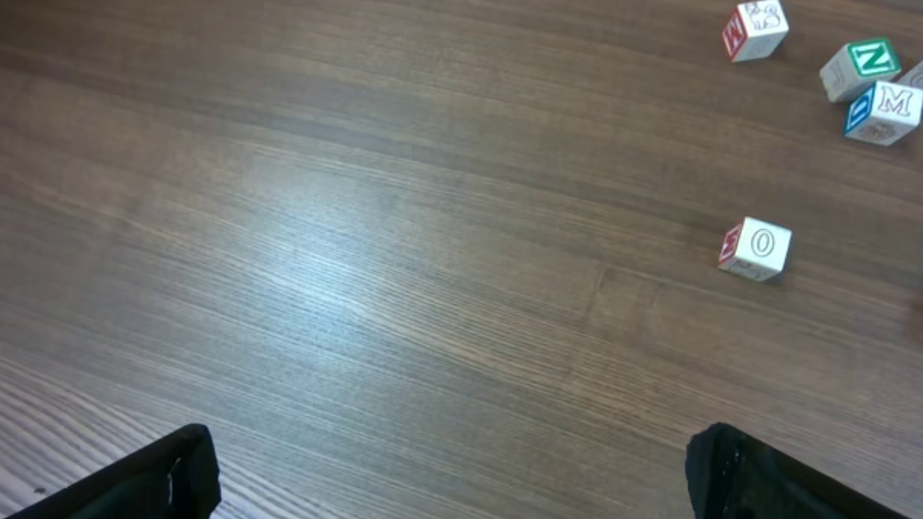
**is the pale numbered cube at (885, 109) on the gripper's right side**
Yes.

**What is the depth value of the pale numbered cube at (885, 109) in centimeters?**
34.2

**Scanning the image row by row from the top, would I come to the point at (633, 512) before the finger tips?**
No.

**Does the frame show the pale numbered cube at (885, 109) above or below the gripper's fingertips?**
Above.

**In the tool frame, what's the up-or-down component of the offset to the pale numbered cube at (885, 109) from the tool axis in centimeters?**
2.4 up

